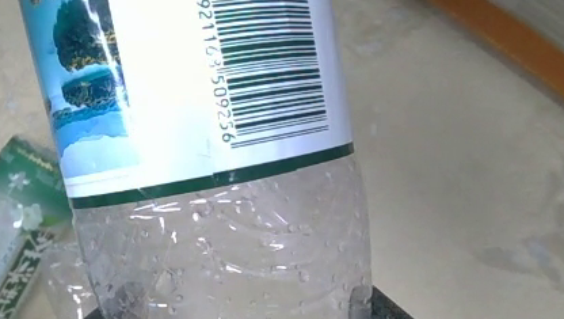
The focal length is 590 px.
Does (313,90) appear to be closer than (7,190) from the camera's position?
Yes

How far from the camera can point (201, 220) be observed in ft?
0.312

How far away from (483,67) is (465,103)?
0.026m

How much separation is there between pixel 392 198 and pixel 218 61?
12.31 inches

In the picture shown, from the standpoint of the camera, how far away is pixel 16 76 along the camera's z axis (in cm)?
47.8

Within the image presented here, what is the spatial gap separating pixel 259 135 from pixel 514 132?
0.326 m

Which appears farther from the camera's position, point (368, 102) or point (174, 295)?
point (368, 102)

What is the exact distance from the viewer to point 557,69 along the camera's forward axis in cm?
36.6

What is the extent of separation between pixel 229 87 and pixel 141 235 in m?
0.028

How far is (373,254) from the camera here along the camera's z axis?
0.388m

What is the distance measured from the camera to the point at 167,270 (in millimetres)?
96

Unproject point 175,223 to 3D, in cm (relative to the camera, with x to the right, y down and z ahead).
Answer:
(-1.7, 1.1, 9.5)

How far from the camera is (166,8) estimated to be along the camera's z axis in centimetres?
9.2

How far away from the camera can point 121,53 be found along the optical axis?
0.305 ft

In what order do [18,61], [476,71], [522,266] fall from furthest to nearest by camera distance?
[18,61] > [476,71] > [522,266]

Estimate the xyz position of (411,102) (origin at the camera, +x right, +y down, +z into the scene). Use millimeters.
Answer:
(86, -37, 403)

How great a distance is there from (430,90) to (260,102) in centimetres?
32.4

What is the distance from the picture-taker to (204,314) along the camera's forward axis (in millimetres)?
97

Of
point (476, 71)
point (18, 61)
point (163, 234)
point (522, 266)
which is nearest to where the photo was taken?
point (163, 234)

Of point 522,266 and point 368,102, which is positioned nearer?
point 522,266

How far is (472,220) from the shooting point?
1.242 feet

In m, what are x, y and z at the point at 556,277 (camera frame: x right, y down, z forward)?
(0.169, 0.073, 0.361)

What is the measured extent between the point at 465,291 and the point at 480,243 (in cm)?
3.2
